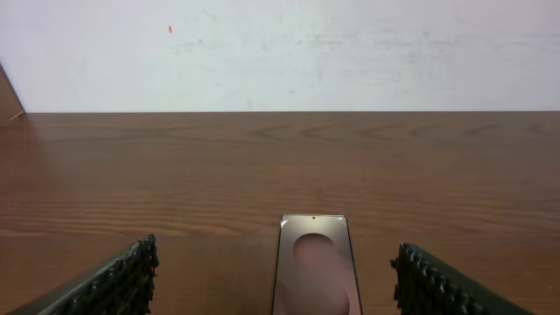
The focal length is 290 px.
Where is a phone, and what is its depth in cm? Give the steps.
Position in the image: (316, 279)
Edges: (276, 264), (353, 264)
Span in the image = 353 - 276 = 77 px
Real span ≈ 7.8 cm
Depth = focal length · real span / span in the image = 290 · 7.8 / 77 = 29.4 cm
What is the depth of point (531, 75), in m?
0.584
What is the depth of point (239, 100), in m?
0.599
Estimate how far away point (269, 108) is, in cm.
60.8
